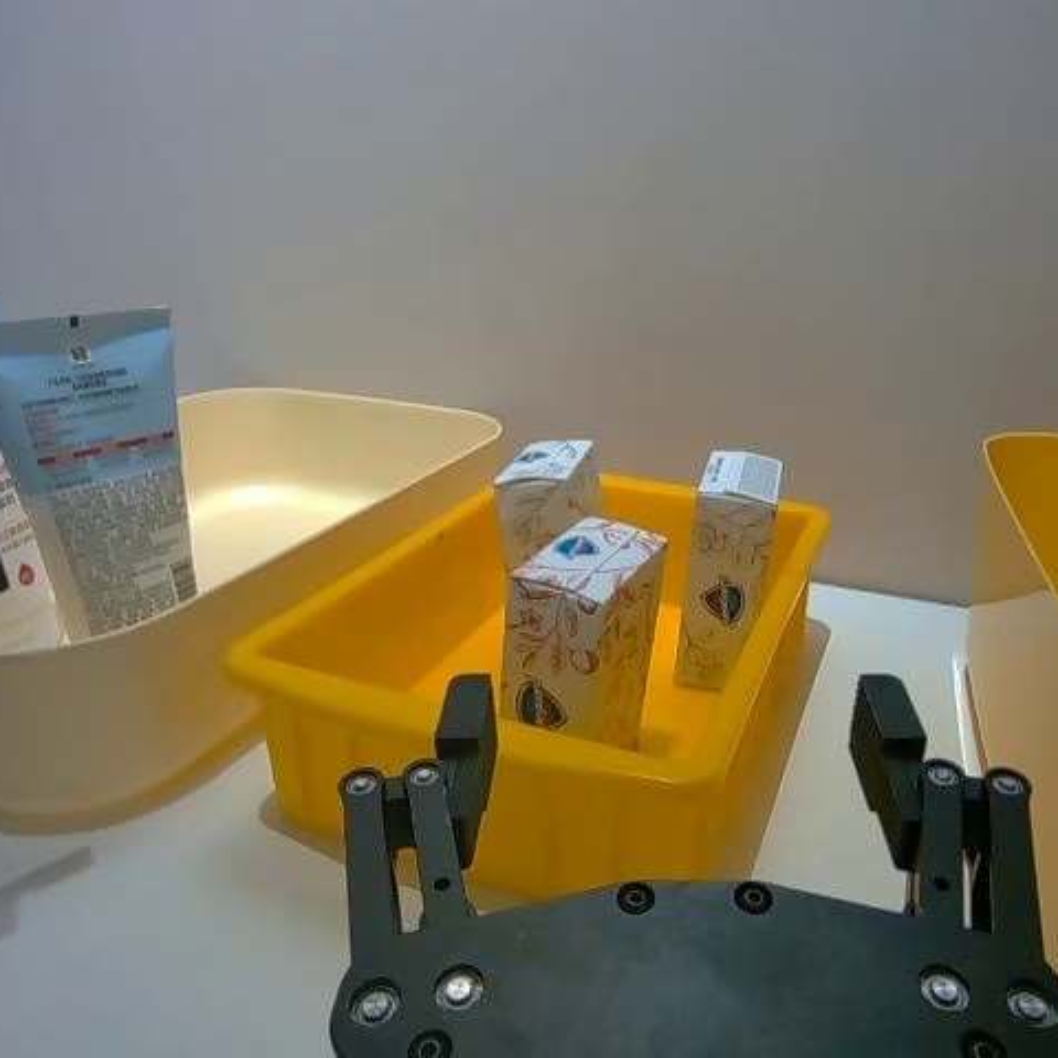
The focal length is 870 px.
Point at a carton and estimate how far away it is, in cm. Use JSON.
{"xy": [739, 490], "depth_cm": 37.3}
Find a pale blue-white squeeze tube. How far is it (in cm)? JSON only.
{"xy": [78, 386], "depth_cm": 33.5}
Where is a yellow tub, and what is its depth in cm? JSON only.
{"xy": [382, 693], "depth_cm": 27.8}
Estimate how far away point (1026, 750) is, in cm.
29.1
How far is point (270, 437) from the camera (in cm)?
63.3
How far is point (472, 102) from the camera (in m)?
0.51
